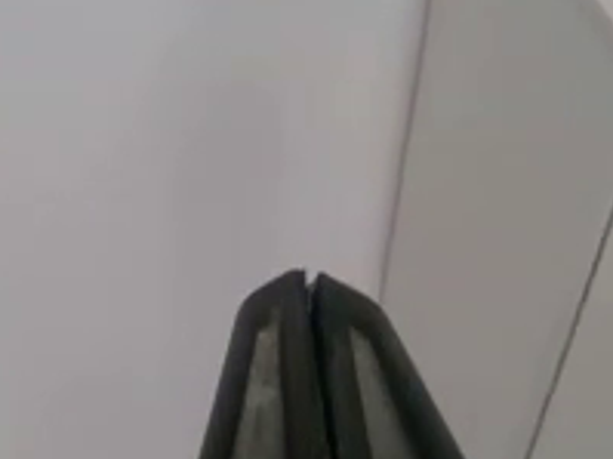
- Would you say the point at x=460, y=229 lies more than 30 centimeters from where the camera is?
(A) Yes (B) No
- A
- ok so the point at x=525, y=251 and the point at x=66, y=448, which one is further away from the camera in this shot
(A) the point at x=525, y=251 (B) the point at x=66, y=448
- B
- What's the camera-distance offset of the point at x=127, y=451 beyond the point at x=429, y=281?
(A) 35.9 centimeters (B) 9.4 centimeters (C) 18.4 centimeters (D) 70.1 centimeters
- C
